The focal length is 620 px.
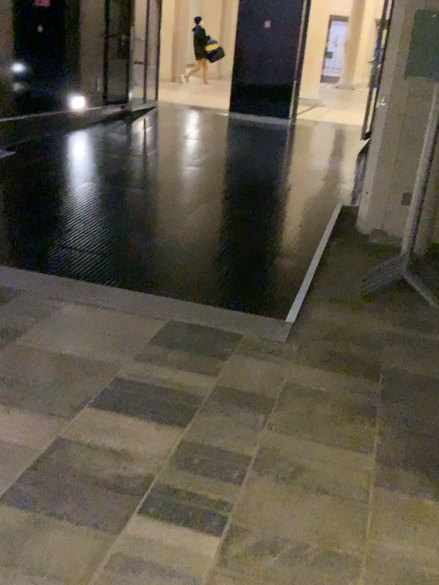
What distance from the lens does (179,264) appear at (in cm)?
428

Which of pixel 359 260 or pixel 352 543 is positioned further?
pixel 359 260

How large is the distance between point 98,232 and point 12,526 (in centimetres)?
290

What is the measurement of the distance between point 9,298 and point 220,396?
1499 millimetres

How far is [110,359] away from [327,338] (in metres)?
1.22

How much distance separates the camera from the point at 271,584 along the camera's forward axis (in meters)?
1.85

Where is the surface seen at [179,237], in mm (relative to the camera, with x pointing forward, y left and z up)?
(4675, 303, 416)

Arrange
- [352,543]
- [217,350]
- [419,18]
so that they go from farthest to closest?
[419,18] > [217,350] > [352,543]

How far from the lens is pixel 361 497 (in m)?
2.23

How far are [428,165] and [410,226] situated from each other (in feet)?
2.22

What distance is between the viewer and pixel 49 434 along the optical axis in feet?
7.99

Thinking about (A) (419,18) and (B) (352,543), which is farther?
(A) (419,18)

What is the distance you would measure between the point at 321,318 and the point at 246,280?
66 cm

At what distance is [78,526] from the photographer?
200 centimetres

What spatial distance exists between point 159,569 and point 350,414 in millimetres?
1208

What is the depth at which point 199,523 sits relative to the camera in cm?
205

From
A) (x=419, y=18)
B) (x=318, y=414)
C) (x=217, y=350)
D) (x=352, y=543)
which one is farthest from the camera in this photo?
(x=419, y=18)

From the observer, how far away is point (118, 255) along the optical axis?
170 inches

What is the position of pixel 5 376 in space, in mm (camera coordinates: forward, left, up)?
(2805, 957, -376)

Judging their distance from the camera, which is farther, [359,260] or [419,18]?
[359,260]

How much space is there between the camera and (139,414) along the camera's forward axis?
2.61m

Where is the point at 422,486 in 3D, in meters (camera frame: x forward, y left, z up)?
(2.32, -0.77, -0.73)

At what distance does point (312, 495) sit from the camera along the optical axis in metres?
2.23
